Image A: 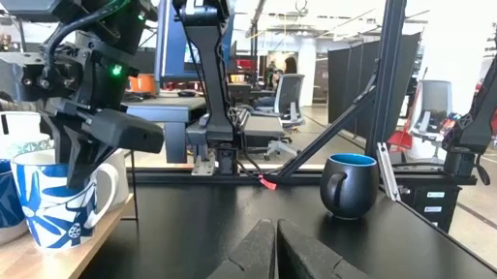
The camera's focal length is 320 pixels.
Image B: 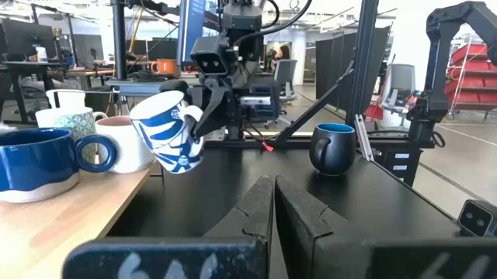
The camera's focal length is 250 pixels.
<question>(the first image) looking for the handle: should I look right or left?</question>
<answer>left</answer>
